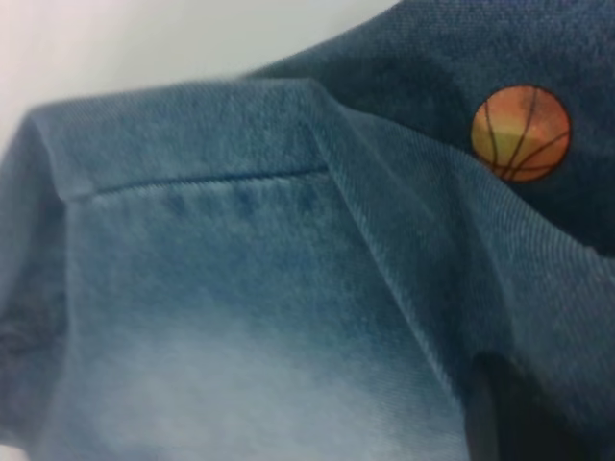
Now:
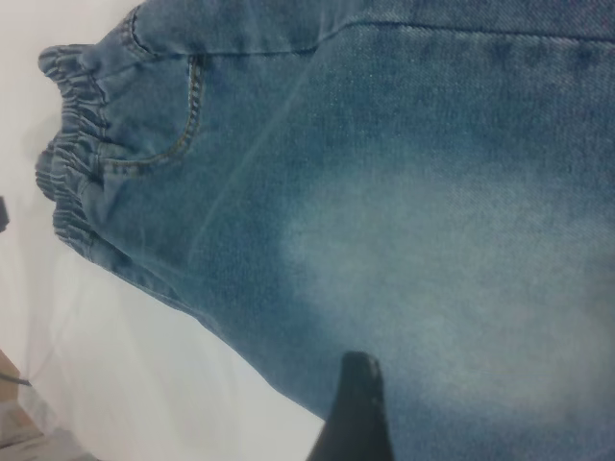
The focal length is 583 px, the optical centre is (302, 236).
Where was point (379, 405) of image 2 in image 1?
on the gripper
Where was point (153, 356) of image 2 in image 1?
out of view
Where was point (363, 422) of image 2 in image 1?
on the gripper
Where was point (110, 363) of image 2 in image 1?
out of view
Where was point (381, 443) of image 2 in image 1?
on the gripper
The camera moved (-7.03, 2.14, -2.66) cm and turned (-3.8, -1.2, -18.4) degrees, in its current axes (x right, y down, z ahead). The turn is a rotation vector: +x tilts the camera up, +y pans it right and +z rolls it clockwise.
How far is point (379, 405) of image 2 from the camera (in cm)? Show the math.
In image 1: it moves with the camera, so can't triangulate
Depth by eye ≈ 10.2 cm
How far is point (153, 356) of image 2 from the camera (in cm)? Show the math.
In image 1: out of view, so can't triangulate
Depth by eye ≈ 45.0 cm
